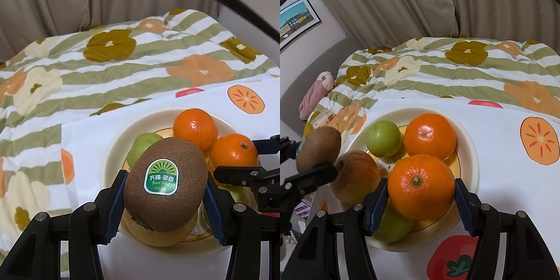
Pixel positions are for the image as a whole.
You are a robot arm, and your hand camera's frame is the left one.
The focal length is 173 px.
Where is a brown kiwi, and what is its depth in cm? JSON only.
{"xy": [164, 188], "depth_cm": 8.5}
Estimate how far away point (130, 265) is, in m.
0.148
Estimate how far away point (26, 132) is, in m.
0.463
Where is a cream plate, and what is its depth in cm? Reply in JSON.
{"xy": [113, 155], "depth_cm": 20.5}
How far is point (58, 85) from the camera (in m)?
0.557
